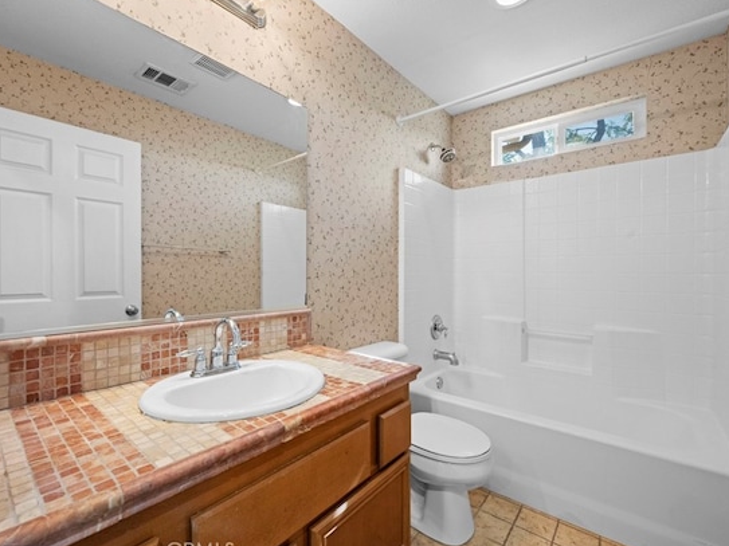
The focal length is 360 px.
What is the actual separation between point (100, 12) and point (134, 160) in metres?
0.44

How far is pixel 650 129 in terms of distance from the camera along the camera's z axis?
232 cm

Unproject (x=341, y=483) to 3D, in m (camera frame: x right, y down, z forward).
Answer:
(-0.07, 0.59, 1.01)

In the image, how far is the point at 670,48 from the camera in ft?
7.37

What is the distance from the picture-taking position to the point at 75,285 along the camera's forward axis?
3.35 feet

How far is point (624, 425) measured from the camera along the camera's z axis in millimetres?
2231

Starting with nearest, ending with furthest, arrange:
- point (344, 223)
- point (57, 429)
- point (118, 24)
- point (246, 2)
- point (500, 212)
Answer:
point (57, 429)
point (118, 24)
point (246, 2)
point (344, 223)
point (500, 212)

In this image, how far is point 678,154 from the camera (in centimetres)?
219

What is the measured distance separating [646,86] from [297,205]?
2.30 meters

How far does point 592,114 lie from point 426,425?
2.32 meters

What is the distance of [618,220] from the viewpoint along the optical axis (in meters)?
2.36

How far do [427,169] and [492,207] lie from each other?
1.87 feet

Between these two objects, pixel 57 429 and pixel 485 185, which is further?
pixel 485 185

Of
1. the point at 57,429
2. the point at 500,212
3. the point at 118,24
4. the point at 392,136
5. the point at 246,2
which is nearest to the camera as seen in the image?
the point at 57,429

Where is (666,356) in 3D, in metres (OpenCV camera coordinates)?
(1.76, 0.49, 2.20)

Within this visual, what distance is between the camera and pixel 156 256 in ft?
3.90

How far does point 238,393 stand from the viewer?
1.19 m

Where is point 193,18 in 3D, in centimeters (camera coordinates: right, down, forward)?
(-62, -93, 131)

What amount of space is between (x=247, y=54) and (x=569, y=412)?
2.72 metres

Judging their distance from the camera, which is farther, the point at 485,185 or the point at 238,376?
the point at 485,185

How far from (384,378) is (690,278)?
6.78ft

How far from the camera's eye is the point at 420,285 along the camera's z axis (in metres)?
2.51

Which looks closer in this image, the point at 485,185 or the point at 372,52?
the point at 372,52
